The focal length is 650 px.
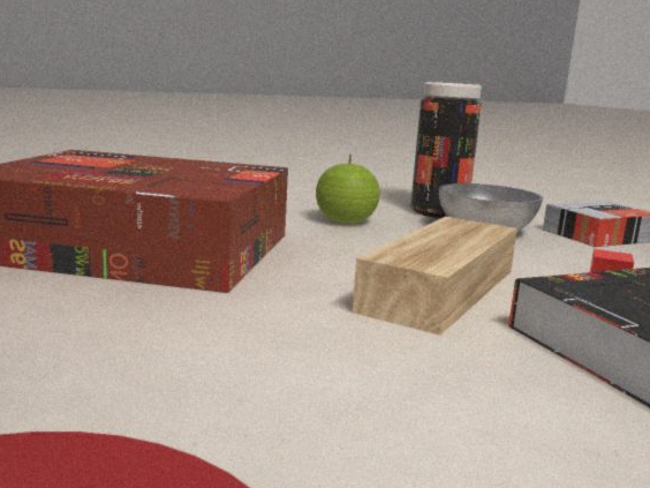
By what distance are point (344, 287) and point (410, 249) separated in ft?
0.193

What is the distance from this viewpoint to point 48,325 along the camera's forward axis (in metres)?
0.365

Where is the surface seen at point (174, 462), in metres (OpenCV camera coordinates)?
(-0.052, 0.075, 0.223)

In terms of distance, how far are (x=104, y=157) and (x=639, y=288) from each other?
43.4 cm

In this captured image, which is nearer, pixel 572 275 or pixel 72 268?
pixel 572 275

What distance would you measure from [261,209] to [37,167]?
17.6cm

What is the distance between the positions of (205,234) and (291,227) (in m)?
0.206

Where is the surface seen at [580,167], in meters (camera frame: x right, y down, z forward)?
(0.473, -0.141, 1.224)

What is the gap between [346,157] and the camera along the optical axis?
3.847ft

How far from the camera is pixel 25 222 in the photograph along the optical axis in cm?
44.8

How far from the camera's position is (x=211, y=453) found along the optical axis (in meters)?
0.254

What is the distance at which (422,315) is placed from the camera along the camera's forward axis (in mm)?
391

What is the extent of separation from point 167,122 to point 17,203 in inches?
48.54

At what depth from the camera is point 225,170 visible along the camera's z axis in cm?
54.3

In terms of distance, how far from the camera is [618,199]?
90.6 cm

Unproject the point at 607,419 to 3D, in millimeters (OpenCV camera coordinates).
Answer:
(130, 81, 302)

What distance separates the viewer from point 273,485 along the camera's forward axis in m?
0.238

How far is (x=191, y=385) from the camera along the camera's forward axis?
0.307 meters

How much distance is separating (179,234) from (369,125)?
156.0 centimetres
